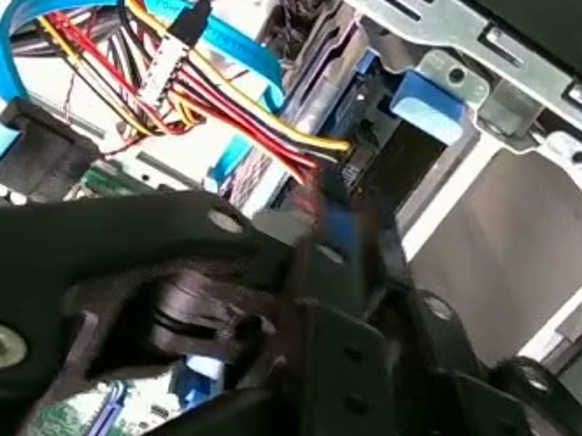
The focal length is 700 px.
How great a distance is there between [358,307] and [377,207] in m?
0.048

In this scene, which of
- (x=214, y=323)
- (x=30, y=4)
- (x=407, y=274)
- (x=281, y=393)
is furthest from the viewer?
(x=30, y=4)

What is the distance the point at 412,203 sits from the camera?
178 mm

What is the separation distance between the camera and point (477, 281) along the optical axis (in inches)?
10.63

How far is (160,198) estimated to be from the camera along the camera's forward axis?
0.111m

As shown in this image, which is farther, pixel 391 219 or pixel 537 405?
pixel 391 219

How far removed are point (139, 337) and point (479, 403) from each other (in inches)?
2.02

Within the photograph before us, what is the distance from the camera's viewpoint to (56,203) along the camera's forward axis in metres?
0.096

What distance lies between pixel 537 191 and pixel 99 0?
0.548 feet

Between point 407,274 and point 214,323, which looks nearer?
point 214,323

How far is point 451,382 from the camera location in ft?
0.325

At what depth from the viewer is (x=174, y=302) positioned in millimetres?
107

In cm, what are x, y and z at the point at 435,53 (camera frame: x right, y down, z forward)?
(3.2, -3.6, 15.6)

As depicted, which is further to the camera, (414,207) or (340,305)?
(414,207)

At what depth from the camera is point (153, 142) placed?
32.4 cm

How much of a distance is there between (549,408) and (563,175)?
150mm

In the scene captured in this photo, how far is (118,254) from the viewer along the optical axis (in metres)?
0.093

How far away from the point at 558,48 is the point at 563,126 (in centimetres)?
2.8

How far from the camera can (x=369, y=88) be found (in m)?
0.168

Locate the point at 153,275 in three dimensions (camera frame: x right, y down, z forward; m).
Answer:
(-0.020, 0.008, 0.099)

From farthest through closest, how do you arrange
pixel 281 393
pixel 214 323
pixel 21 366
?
pixel 214 323, pixel 281 393, pixel 21 366

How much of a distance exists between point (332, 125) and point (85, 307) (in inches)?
3.90

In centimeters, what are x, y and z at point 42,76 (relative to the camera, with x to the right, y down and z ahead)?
(-11.2, -6.4, 31.7)
